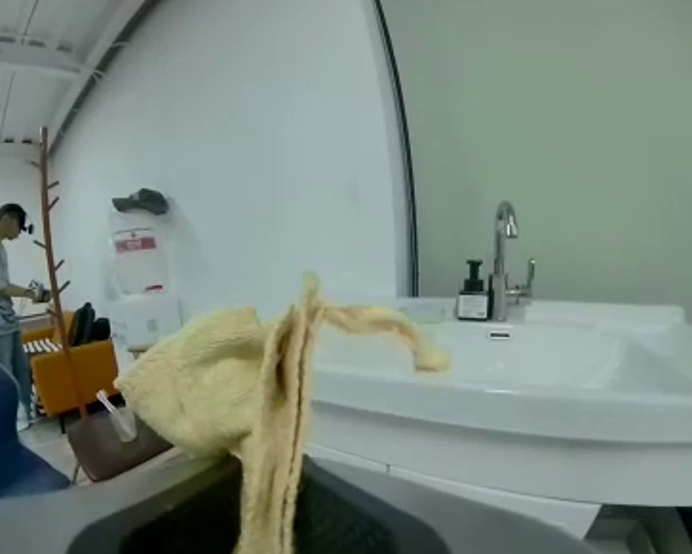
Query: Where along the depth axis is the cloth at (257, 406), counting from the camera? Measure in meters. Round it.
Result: 0.09 meters
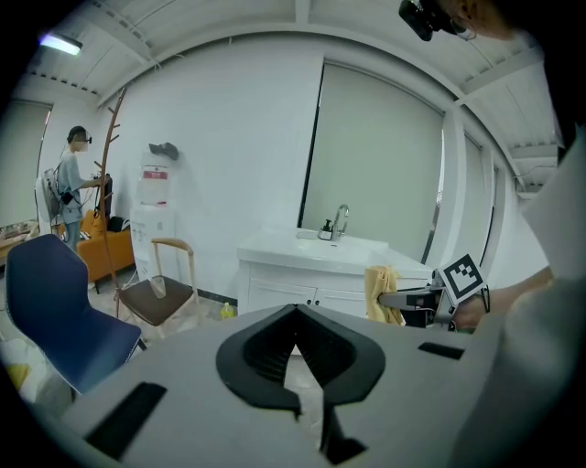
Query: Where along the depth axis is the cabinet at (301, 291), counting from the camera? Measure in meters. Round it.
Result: 0.57 meters
